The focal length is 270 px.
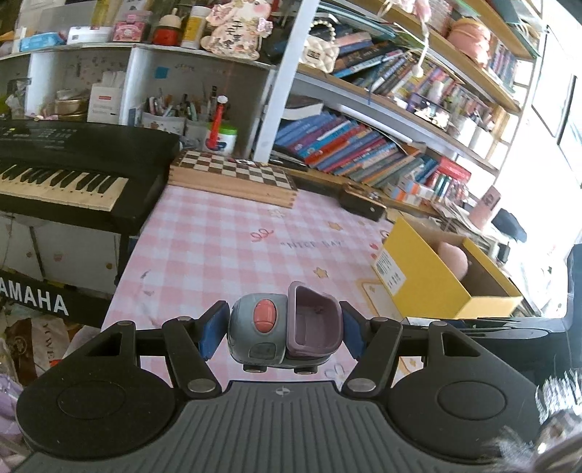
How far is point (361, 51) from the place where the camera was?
61.4cm

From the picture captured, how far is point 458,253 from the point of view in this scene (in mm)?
469

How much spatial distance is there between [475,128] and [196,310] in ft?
3.29

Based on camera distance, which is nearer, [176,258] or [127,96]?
[176,258]

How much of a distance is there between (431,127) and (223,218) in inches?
27.47

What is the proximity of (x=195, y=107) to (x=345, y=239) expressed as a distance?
62.2cm

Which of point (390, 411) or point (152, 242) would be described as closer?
point (390, 411)

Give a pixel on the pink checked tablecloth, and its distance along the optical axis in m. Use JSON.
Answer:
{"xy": [226, 239], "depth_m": 0.444}

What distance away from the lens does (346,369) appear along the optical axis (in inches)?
11.68

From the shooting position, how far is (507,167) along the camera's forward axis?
2.627ft

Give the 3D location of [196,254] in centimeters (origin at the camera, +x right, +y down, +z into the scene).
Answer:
(-12.5, 1.8, 39.1)

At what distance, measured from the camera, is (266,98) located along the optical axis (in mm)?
646

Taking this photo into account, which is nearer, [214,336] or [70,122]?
[214,336]

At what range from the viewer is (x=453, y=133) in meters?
0.71

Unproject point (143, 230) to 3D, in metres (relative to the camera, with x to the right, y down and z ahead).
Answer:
(-0.219, -0.018, 0.396)

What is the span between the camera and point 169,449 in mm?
38

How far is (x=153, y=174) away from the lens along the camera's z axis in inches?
19.35

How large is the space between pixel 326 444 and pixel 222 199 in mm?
552
